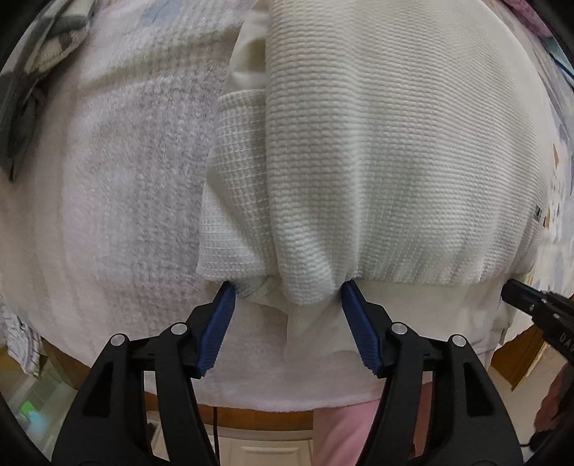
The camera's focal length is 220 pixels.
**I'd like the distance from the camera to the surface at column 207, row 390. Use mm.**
159 mm

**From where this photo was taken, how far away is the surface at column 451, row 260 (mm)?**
109 mm

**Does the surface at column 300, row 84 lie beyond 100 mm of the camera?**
nope

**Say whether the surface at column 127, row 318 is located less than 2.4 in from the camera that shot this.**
nope

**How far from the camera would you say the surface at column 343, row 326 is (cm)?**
13.7 cm

